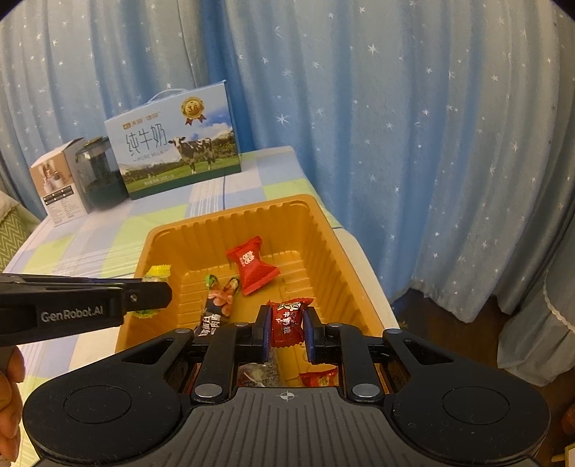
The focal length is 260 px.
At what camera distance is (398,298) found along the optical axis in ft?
3.713

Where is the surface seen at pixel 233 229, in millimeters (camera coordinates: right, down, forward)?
(-65, -23, 331)

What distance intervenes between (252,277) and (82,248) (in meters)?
0.391

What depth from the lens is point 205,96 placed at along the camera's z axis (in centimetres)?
45.9

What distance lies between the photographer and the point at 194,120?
0.483m

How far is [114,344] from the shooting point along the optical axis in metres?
0.264

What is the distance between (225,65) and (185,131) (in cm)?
31.0

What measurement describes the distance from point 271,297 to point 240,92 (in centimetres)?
58.7

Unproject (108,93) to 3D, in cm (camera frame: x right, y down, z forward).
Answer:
(-59.2, -51.6, 64.5)

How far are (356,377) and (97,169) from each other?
65.0cm

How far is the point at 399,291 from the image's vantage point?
1.099m

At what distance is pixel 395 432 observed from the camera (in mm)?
43

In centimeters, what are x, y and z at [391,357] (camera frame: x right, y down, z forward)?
(3.3, 3.5, 7.6)

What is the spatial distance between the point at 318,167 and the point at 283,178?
259mm

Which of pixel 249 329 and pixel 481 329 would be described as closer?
pixel 249 329

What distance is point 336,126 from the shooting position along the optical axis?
0.663 m

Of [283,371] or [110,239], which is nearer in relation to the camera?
[283,371]

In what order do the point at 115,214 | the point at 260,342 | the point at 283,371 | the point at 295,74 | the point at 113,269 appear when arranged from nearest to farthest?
the point at 260,342
the point at 283,371
the point at 113,269
the point at 115,214
the point at 295,74

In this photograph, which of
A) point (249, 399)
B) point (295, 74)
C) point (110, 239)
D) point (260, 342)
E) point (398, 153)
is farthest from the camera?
point (398, 153)

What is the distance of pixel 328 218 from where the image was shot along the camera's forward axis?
1.272 ft

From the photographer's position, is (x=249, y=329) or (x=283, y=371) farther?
(x=283, y=371)

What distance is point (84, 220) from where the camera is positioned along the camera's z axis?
1.712ft

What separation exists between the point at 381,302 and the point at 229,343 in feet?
0.750
